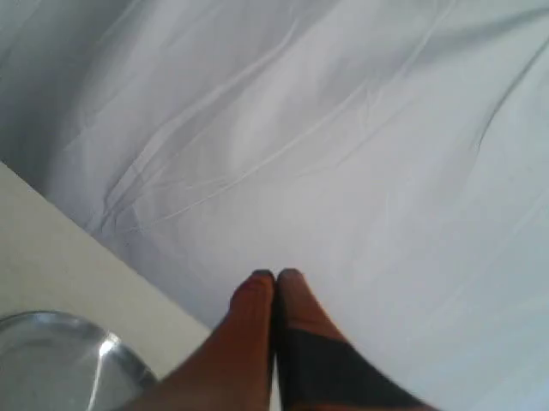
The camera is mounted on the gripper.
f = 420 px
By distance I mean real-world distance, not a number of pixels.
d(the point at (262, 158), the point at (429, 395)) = 70 centimetres
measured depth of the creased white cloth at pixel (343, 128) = 86 centimetres
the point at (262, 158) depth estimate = 85 centimetres
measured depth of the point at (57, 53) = 76 centimetres
